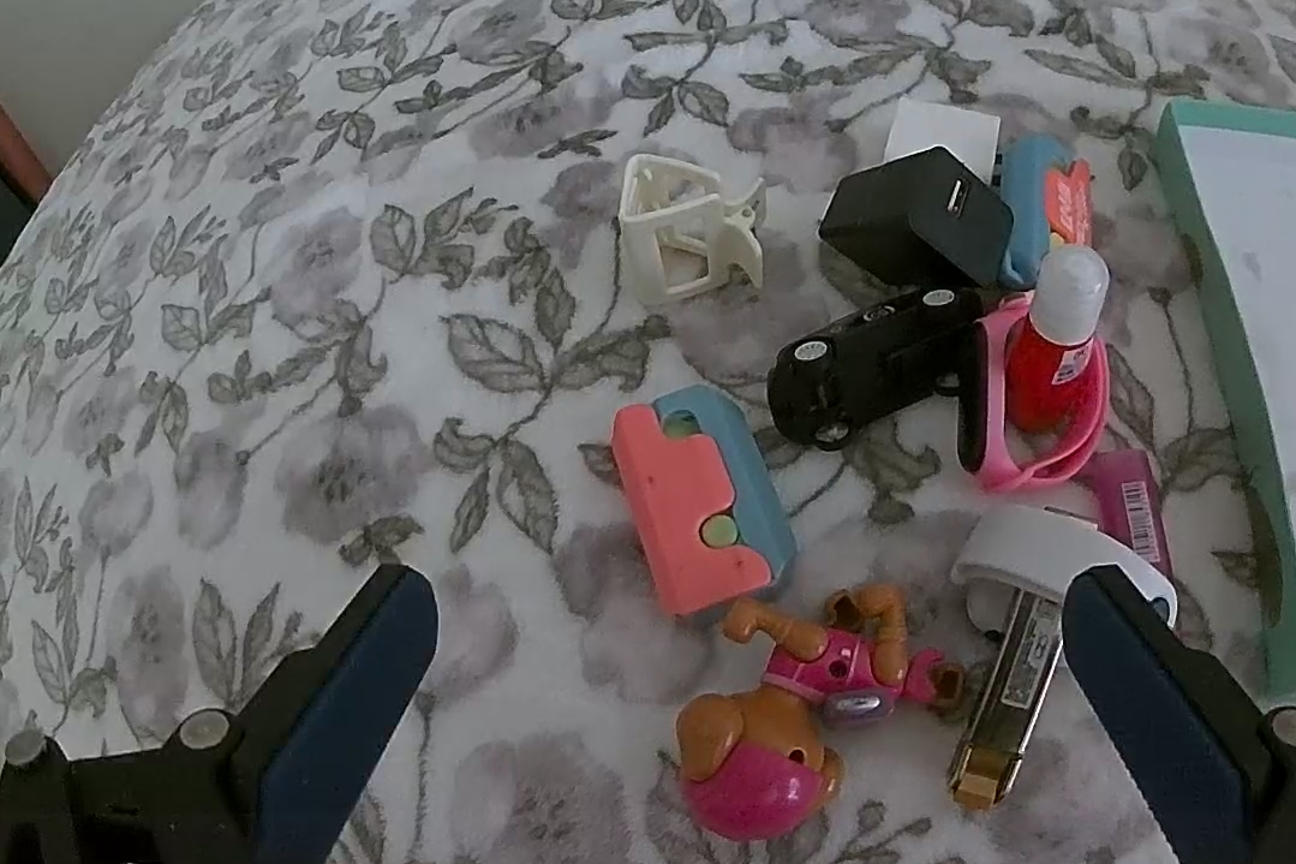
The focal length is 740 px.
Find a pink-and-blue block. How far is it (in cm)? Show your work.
Position in the image: (699, 502)
Edge pixels: (631, 520), (769, 474)
Size in pixels = sqrt((769 - 631)**2 + (520 - 474)**2) = 145 px
True size ~ 4.4 cm
Distance from the camera = focal length * true size / size in pixels = 740 * 4.4 / 145 = 22.5 cm
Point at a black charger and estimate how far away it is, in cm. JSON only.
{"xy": [915, 228], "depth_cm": 21.5}
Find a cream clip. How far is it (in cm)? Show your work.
Position in the image: (685, 226)
Edge pixels: (622, 229), (754, 231)
Size in pixels = sqrt((754 - 622)**2 + (231 - 229)**2) = 132 px
True size ~ 4.5 cm
Distance from the camera = focal length * true size / size in pixels = 740 * 4.5 / 132 = 25.2 cm
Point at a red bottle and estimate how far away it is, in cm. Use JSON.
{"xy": [1057, 340], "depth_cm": 18.8}
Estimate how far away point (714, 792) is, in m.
0.160
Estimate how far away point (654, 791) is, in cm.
18.8
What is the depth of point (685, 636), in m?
0.213
